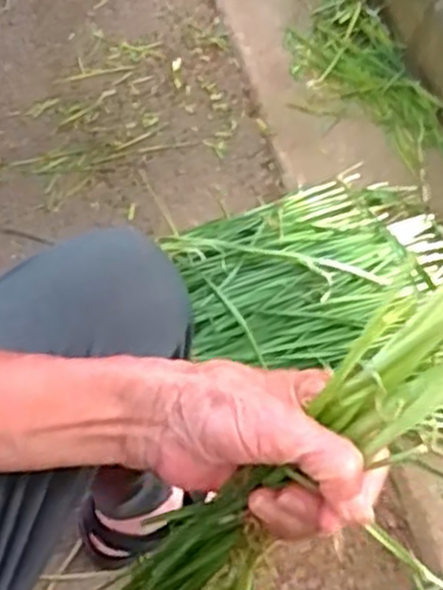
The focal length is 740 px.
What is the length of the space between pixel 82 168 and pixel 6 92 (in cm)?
17.5

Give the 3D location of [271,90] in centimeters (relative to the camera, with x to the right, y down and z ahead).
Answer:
(7.4, -30.0, 105.4)

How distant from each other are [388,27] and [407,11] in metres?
0.066

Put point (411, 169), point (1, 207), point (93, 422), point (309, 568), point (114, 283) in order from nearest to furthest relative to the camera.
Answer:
point (93, 422), point (114, 283), point (309, 568), point (1, 207), point (411, 169)

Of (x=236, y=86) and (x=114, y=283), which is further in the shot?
(x=236, y=86)

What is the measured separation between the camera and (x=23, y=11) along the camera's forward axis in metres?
1.066

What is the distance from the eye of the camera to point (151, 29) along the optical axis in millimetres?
1070

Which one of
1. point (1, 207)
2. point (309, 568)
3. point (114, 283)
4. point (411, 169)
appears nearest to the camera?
point (114, 283)

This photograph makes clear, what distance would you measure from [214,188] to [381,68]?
0.328 meters

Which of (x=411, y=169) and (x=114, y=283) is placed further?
(x=411, y=169)

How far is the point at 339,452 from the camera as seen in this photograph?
32.3 centimetres

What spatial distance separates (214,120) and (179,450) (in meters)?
0.734

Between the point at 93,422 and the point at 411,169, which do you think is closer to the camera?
the point at 93,422

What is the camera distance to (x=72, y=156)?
96.1 centimetres

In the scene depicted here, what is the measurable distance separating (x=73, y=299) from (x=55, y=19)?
2.617ft

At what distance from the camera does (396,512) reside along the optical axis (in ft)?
2.711

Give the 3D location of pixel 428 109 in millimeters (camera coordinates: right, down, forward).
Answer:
(294, -266, 1051)

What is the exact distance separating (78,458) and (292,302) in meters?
0.485

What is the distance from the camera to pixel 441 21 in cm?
98.4

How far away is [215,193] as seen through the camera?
3.171 ft

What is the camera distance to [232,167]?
0.991 metres

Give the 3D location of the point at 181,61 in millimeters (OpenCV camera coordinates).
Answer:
(-59, -349, 1060)

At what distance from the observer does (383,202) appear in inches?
37.28
